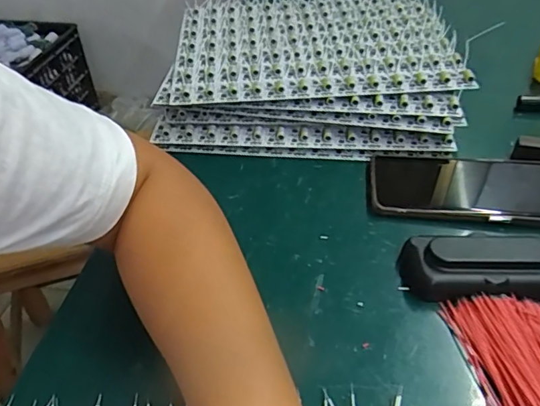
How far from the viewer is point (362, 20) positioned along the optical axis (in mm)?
593

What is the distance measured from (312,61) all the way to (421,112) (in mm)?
126

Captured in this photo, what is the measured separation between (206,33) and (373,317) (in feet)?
1.28

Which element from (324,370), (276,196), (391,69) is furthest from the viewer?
(391,69)

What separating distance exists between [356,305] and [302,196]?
0.12 metres

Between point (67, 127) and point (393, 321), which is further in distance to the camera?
point (393, 321)

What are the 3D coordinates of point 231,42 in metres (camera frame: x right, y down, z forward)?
(-0.043, -0.180, 0.564)

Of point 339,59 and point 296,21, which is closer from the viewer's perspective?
point 339,59

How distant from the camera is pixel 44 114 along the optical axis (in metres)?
0.26

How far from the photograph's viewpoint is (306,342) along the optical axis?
33.7cm

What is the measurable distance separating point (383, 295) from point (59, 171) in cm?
23.4

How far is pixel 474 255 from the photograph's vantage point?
1.167 ft

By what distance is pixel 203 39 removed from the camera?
0.57 meters

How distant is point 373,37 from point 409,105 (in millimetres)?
124

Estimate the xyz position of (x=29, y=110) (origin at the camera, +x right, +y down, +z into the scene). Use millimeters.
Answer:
(-120, -46, 246)

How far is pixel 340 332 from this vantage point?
0.34 meters

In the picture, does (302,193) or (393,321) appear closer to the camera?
(393,321)

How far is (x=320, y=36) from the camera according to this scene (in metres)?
0.57

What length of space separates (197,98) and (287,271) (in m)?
0.20

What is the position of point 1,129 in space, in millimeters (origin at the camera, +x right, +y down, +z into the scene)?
(-126, -34, 231)

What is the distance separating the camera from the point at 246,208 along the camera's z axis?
0.44m

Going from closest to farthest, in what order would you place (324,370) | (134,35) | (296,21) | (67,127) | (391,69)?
(67,127), (324,370), (391,69), (296,21), (134,35)

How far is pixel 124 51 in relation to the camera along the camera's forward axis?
1.53 metres
